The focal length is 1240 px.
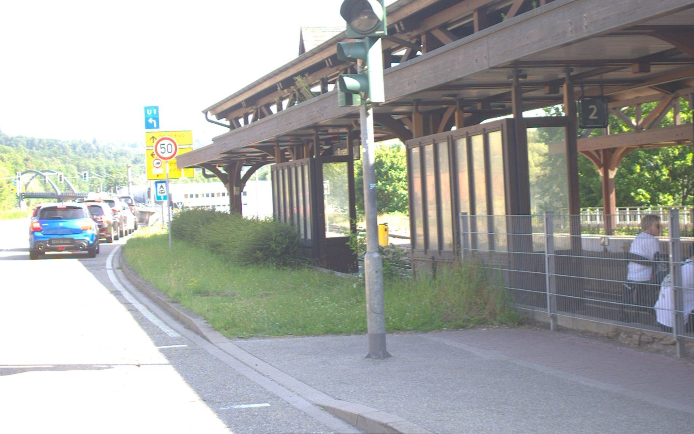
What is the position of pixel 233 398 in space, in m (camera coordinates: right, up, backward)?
(-0.85, -1.41, -9.50)

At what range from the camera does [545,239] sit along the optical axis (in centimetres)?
1296

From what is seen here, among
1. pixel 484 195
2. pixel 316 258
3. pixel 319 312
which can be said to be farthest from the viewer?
pixel 316 258

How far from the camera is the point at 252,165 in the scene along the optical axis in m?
39.8

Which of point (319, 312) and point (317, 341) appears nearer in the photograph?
point (317, 341)

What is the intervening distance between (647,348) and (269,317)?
4647 mm

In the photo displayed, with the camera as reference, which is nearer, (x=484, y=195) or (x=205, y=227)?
(x=484, y=195)

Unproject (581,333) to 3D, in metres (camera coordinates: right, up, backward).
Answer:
(2.41, -1.22, -12.61)

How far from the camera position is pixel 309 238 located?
902 inches

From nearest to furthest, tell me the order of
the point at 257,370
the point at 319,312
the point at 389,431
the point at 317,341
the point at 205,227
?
1. the point at 389,431
2. the point at 257,370
3. the point at 317,341
4. the point at 319,312
5. the point at 205,227

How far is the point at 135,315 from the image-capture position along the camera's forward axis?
1612 centimetres

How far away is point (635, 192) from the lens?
165ft

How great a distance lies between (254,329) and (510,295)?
288cm

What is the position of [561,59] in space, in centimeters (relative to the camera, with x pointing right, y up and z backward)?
(239, 167, -1363)

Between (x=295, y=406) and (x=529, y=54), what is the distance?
549cm

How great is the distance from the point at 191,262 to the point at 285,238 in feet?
10.00

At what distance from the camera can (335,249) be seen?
79.9 feet

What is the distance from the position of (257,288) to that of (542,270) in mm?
4593

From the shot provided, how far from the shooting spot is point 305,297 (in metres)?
16.5

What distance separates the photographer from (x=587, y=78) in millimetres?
16322

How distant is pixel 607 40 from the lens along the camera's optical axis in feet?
39.8

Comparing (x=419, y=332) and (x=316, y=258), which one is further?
(x=316, y=258)

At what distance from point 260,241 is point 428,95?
6.39m
